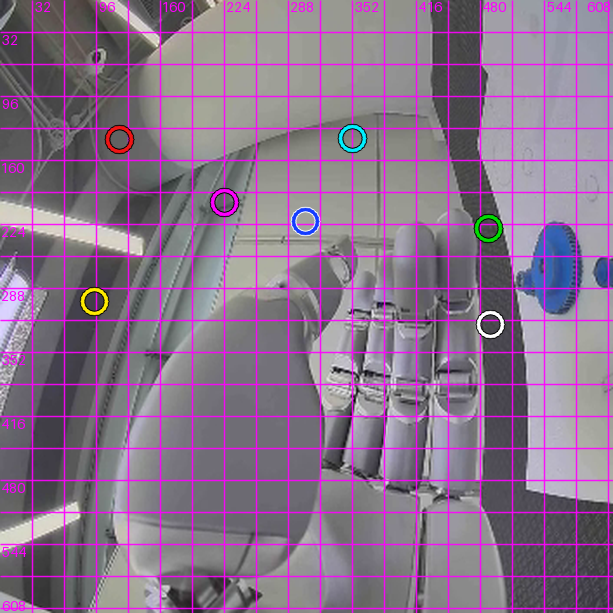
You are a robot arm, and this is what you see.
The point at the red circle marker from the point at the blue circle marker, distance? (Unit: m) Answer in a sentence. As the crow flies, the point at the red circle marker to the point at the blue circle marker is 1.45 meters.
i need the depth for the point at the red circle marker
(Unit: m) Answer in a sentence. Seen from the camera, the point at the red circle marker lies at a depth of 1.22 meters.
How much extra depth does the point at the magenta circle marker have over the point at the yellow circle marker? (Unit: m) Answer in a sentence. Measured from the camera, the point at the magenta circle marker sits behind the point at the yellow circle marker by 0.88 meters.
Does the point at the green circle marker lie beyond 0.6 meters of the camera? no
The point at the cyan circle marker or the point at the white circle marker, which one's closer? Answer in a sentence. Comparing how far the point at the white circle marker and the point at the cyan circle marker are from the camera, the nearer is the point at the white circle marker.
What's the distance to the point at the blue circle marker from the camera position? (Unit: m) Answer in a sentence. Along the camera's viewing axis, the point at the blue circle marker is 1.30 meters out.
